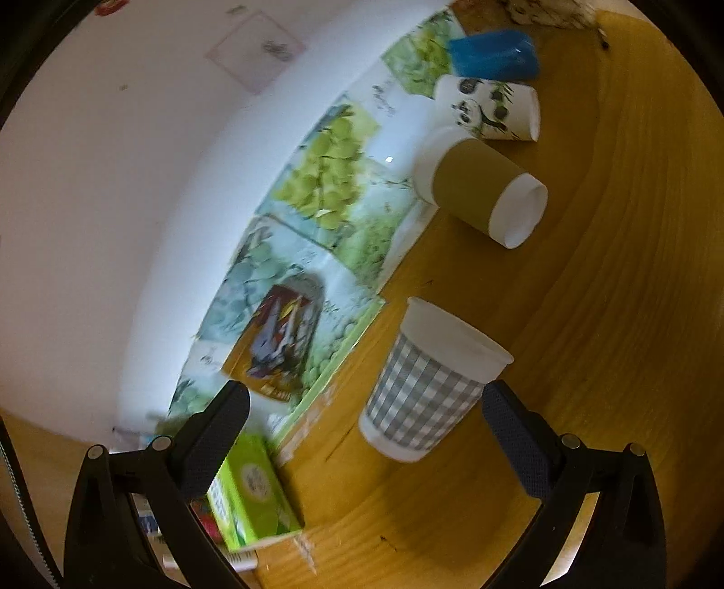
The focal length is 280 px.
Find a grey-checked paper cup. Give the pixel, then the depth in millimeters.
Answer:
[430, 389], 130 millimeters

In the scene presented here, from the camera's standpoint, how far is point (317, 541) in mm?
197

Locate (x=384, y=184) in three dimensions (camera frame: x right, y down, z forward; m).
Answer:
(0.025, -0.131, 0.286)

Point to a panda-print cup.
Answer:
(490, 106)

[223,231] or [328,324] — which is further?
[328,324]

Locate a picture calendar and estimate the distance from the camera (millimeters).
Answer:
[326,190], 273 millimeters

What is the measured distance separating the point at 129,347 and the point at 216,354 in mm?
111

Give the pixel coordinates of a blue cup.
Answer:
[492, 52]

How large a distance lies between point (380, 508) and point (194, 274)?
269 mm

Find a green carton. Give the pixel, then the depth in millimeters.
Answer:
(251,494), 210 millimeters

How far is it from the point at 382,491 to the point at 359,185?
0.296 m

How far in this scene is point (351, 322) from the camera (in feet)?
0.845

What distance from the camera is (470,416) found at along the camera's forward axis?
16.5 centimetres

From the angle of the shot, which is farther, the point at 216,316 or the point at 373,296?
the point at 216,316

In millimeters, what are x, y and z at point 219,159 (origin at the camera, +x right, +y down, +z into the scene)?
(-126, -127, 199)

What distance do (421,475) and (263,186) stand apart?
277mm

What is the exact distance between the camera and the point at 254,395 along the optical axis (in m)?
0.223

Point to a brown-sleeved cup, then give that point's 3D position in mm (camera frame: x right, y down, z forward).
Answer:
(484, 194), at (75, -67, 150)

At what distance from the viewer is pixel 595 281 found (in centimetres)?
13.3

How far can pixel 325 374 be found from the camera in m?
0.259

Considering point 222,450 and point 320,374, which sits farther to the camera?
point 320,374

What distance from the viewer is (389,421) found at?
14.3 centimetres

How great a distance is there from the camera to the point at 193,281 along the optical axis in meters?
0.241
